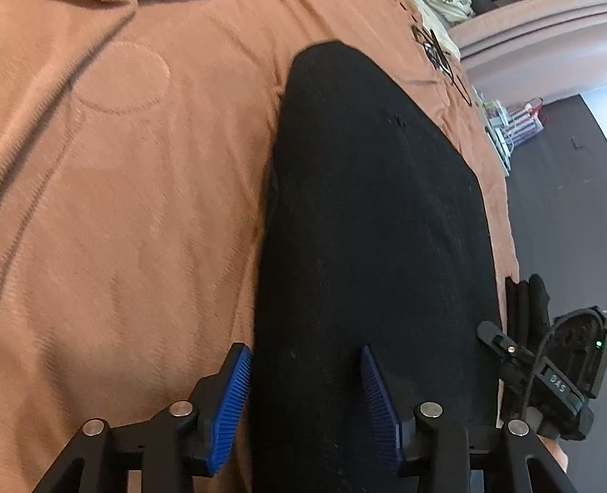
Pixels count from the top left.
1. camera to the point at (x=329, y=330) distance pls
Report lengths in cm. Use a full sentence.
The estimated depth of the point at (x=329, y=330) from the camera is 11.2 cm.
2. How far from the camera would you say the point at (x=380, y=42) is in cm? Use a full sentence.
The distance from the camera to the point at (x=380, y=42) is 32.1 cm.
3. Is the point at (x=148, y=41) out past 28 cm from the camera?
no
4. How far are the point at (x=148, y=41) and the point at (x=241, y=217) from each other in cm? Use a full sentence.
Going straight from the point at (x=148, y=41) to the point at (x=241, y=217) covers 10.8 cm.
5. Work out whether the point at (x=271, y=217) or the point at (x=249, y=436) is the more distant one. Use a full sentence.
Depth comparison of the point at (x=271, y=217) and the point at (x=249, y=436): the farther is the point at (x=271, y=217).
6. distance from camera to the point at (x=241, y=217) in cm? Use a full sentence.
The camera is separated from the point at (x=241, y=217) by 13.2 cm.
